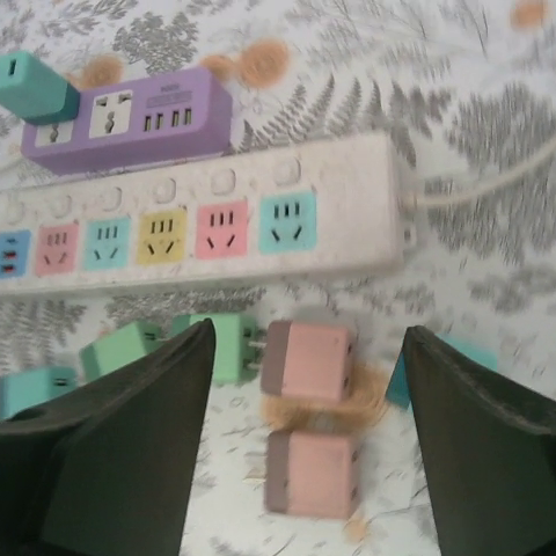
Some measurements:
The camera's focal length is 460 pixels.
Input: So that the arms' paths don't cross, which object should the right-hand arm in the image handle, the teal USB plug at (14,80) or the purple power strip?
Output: The purple power strip.
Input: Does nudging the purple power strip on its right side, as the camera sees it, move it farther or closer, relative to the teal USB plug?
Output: Closer.
